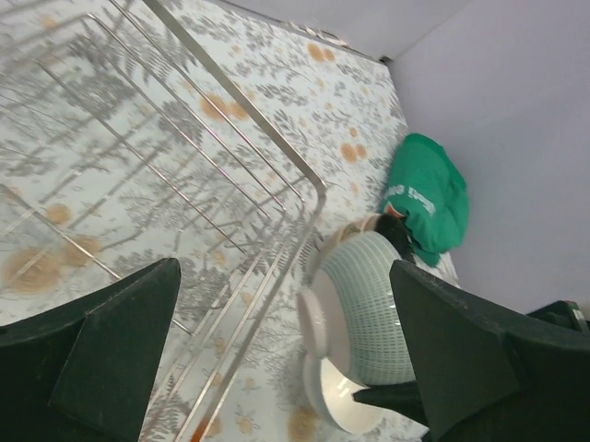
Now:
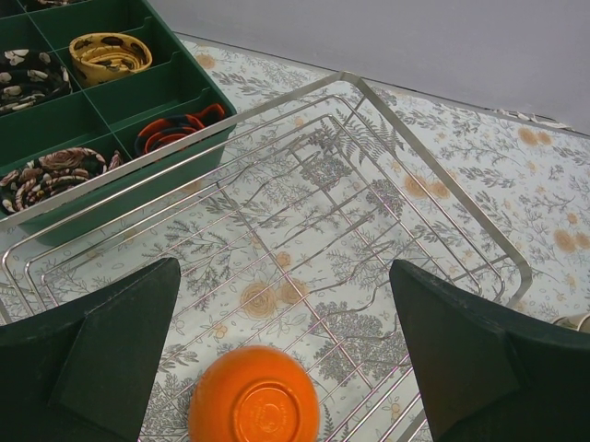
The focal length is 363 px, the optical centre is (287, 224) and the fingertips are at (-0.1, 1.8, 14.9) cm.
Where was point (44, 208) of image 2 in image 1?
out of view
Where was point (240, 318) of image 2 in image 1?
[7, 301]
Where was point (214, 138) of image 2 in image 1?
out of view
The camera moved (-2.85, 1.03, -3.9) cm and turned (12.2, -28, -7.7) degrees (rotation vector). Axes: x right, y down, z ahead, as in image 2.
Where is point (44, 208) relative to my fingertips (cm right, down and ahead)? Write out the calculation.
Same point in image 1: out of view, so can't triangulate
Depth ≈ 27.1 cm
Right of the camera ≈ -18.4 cm
Down from the camera ≈ -1.2 cm
Offset = (right, down, depth) - fingertips = (-18.4, -1.2, 27.1) - (-0.1, 1.8, 14.9) = (-18.3, -3.0, 12.2) cm
Between the fingers? no
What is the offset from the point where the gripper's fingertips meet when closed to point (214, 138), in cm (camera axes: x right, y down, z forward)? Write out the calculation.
Same point in image 1: out of view, so can't triangulate
Depth ≈ 36.3 cm
Right of the camera = (x - centre x) × depth / focal length = (214 - 287) × 36.3 / 363 = -7.3 cm
Down from the camera = (y - centre y) × depth / focal length = (138 - 224) × 36.3 / 363 = -8.6 cm
Offset = (right, down, depth) - fingertips = (-7.3, -8.6, 36.3) - (-0.1, 1.8, 14.9) = (-7.2, -10.4, 21.4) cm
Between the fingers? no
